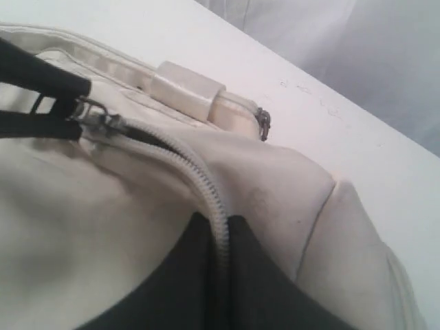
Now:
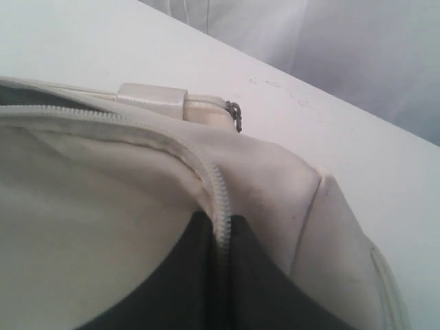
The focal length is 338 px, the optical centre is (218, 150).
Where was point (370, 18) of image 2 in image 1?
[412, 34]
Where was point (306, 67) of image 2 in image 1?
[339, 76]
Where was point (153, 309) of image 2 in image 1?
on the gripper
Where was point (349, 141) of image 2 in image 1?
[374, 156]
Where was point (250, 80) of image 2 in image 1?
[281, 83]
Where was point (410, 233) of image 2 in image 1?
[425, 256]
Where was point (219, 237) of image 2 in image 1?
moved
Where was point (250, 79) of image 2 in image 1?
[281, 81]
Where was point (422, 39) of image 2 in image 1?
out of view
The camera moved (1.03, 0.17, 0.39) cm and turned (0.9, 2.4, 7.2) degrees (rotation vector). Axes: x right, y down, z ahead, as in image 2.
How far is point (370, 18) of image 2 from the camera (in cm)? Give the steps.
In image 1: (412, 34)
Lens distortion: small
Corrected for the turn = (412, 34) rotated by (-0.9, -2.4, -7.2) degrees = (377, 20)
Parallax in x = 377 - 370 = 7 px, too small to triangulate
Estimated depth ≈ 40.4 cm
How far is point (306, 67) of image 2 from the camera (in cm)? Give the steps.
In image 1: (339, 76)
Lens distortion: small
Corrected for the turn = (339, 76) rotated by (-0.9, -2.4, -7.2) degrees = (313, 69)
Parallax in x = 313 - 306 = 7 px, too small to triangulate
Estimated depth ≈ 49.7 cm
